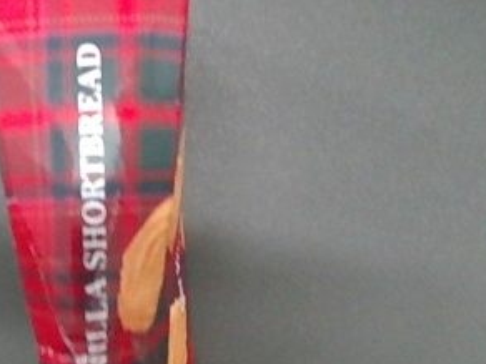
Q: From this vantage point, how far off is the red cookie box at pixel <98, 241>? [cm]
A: 11.6
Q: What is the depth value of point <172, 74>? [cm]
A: 12.3
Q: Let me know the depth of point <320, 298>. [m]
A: 0.241
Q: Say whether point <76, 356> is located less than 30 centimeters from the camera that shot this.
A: yes
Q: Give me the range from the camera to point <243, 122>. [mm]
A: 231
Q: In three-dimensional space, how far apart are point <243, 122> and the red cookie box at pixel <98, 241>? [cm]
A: 12.3
